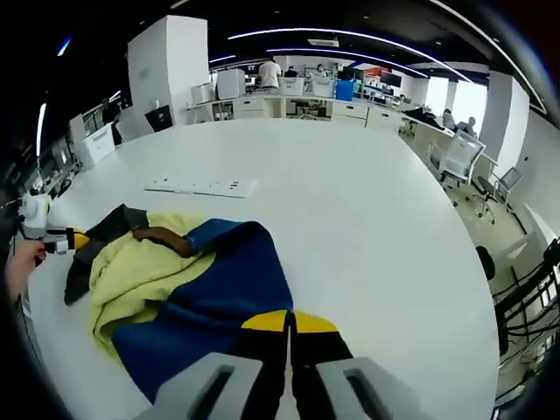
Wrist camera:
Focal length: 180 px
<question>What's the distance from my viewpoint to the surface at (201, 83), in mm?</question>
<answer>2041mm.</answer>
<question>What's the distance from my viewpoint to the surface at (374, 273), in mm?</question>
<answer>203mm.</answer>
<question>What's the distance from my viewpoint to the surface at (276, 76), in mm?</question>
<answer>3066mm.</answer>
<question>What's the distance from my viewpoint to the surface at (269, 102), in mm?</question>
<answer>1899mm.</answer>
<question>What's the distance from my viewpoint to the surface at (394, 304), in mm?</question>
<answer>171mm.</answer>
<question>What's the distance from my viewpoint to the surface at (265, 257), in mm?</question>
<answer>189mm.</answer>
